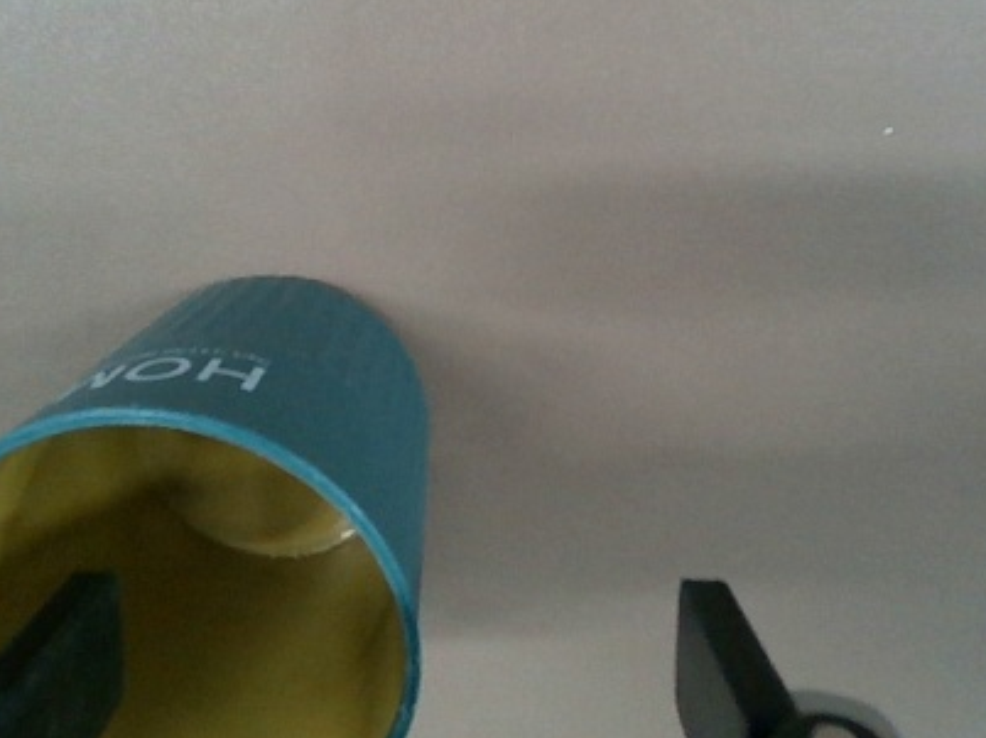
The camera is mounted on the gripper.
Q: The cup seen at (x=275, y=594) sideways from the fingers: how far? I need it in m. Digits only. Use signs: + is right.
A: -0.035
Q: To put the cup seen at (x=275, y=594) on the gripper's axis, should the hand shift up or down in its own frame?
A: down
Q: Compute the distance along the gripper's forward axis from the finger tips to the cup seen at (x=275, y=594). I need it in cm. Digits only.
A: 6.1
